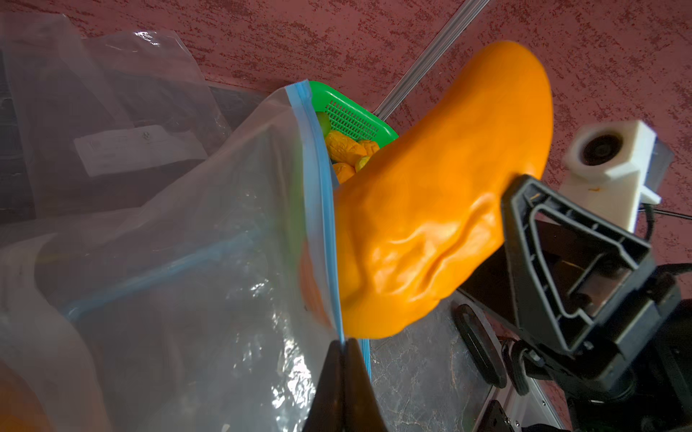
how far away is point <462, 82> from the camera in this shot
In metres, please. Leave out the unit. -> 0.101
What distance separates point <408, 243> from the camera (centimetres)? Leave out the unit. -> 9.8
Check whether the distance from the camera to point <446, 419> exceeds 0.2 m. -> yes
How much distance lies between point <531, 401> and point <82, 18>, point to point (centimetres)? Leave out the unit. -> 104.6
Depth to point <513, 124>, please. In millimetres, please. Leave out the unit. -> 95
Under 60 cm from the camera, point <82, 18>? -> yes
